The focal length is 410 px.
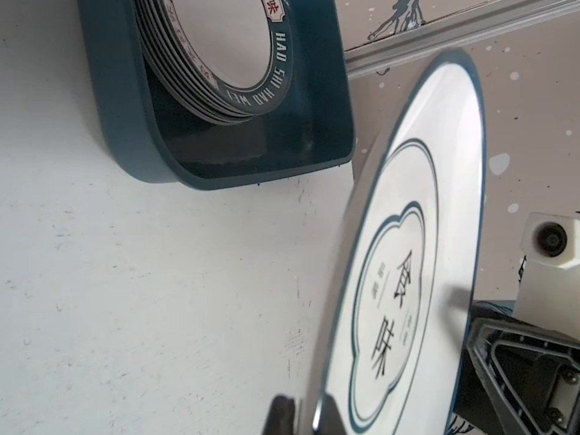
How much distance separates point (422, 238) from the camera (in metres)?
0.179

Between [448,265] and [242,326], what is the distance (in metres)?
0.264

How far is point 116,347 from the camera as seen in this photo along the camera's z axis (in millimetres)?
302

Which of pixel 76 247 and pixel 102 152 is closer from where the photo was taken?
pixel 76 247

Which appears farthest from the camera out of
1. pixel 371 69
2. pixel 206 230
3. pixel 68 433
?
pixel 371 69

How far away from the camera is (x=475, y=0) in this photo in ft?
2.019

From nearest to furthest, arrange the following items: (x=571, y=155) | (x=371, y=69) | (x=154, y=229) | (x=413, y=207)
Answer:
1. (x=413, y=207)
2. (x=154, y=229)
3. (x=571, y=155)
4. (x=371, y=69)

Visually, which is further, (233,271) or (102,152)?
(233,271)

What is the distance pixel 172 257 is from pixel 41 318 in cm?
11.0

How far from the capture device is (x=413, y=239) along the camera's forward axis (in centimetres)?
17.2

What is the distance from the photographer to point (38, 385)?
0.257 m

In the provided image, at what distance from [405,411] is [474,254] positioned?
85mm

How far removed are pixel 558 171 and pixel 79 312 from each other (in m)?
0.639

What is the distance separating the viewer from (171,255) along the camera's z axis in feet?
1.150

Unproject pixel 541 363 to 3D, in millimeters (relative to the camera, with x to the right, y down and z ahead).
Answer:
(140, 75, 230)

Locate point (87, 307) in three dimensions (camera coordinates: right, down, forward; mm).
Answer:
(-137, 56, 286)

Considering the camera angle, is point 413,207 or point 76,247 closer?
point 413,207

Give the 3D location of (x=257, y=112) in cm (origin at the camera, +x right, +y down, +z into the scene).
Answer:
(-3.0, -9.2, 37.2)

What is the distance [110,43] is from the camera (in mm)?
258

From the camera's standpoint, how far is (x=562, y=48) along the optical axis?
59.1cm

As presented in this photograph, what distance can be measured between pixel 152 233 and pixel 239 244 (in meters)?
0.111

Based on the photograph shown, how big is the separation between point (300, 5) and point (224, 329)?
397 millimetres

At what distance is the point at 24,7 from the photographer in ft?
0.849
